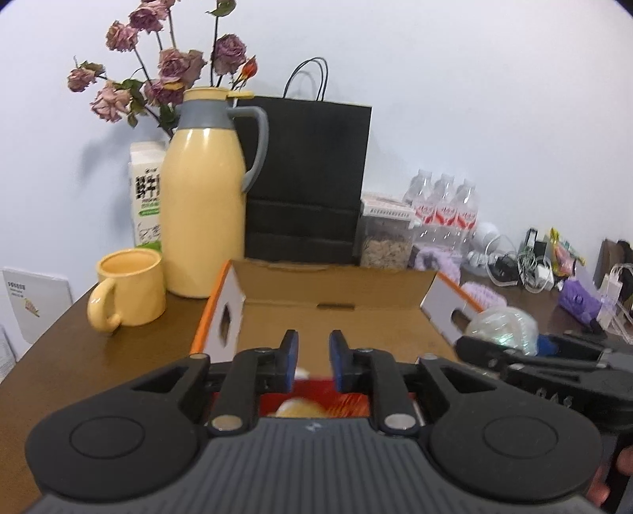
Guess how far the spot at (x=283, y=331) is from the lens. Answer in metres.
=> 0.376
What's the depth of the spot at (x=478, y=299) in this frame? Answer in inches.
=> 17.0
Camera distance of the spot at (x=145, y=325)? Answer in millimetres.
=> 342
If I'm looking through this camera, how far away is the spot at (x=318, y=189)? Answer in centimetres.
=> 53.7
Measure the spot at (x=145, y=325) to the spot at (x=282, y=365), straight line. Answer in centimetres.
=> 32.8
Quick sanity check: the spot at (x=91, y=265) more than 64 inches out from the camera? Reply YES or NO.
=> NO
